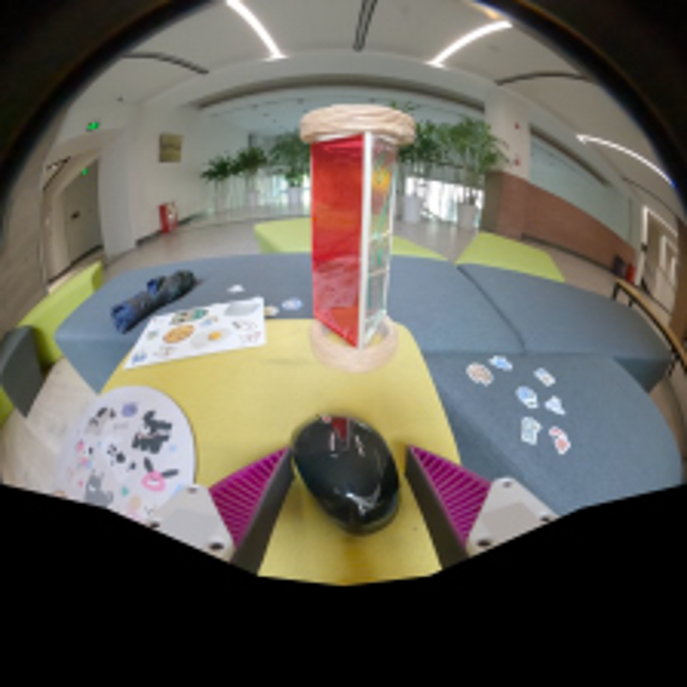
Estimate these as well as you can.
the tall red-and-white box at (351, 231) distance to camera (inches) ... 8.4
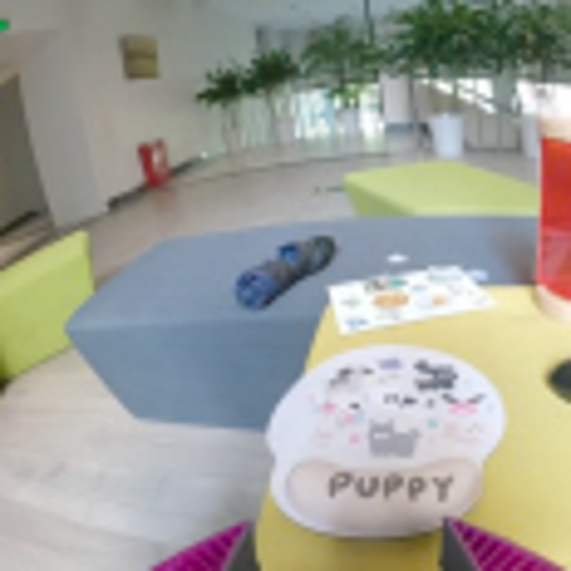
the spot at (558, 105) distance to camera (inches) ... 149.2
